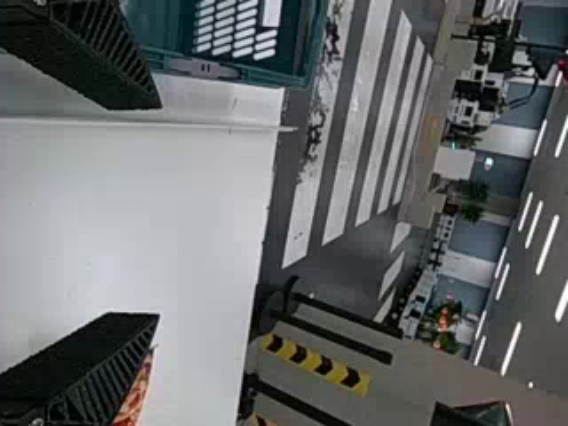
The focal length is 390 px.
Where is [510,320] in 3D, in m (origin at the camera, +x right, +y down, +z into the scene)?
(5.245, 2.491, 8.669)

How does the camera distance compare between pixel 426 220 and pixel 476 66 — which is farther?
pixel 476 66

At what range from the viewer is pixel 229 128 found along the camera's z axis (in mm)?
508

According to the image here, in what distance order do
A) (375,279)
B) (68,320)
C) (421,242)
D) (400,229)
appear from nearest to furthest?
(68,320) < (375,279) < (400,229) < (421,242)

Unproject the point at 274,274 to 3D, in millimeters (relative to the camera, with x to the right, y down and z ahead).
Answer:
(-63, 424, 2678)

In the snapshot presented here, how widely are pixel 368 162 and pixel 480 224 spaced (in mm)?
11617

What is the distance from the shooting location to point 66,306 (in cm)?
39.6

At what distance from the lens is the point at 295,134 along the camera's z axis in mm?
2386

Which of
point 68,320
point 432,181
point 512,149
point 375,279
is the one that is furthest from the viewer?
point 512,149

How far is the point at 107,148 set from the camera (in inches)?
15.37

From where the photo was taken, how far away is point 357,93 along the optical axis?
3165 millimetres

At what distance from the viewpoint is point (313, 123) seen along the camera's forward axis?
258.6 centimetres

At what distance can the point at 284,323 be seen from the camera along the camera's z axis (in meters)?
2.886

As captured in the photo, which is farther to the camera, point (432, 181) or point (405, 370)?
point (432, 181)

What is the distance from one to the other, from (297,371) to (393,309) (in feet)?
23.855

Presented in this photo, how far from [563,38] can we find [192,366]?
1509.2 cm

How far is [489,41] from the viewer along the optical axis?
7.008 meters

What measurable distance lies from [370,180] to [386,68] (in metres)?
1.184

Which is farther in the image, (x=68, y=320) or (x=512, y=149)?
(x=512, y=149)

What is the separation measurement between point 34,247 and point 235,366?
0.511 m

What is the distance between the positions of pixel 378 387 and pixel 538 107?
13.747 meters

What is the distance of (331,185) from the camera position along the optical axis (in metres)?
3.206

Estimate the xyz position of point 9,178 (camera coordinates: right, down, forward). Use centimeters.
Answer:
(-22.2, -2.8, 31.9)
